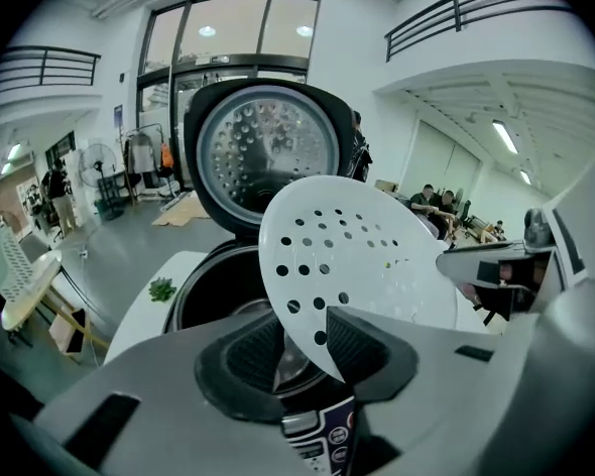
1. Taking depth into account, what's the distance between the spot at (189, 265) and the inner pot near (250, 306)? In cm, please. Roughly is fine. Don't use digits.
thirty centimetres
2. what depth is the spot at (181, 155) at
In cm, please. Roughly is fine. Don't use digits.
two hundred forty-six centimetres
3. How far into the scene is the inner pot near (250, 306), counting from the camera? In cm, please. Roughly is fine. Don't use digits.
thirty-two centimetres
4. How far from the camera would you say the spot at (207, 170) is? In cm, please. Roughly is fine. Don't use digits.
twenty-two centimetres
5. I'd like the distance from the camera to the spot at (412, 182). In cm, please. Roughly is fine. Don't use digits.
two hundred ninety-one centimetres
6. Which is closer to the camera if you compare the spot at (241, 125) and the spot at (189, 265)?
the spot at (241, 125)
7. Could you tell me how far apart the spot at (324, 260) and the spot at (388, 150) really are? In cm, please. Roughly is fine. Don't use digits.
three hundred forty-three centimetres
